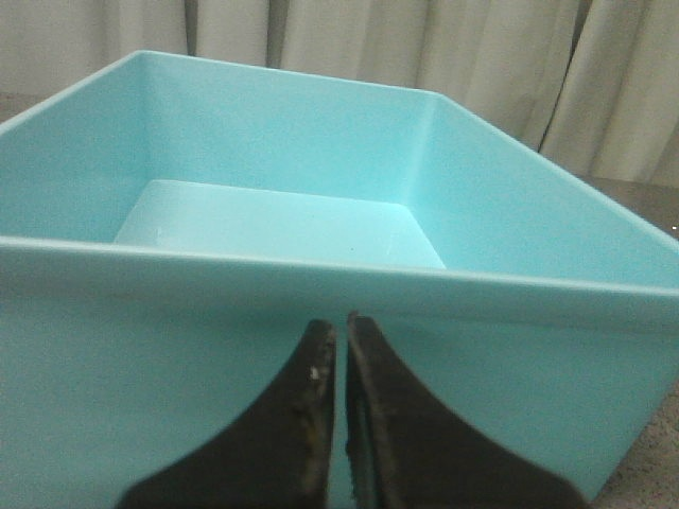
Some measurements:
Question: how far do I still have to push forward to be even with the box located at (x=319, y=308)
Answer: 2.8 cm along the approach axis.

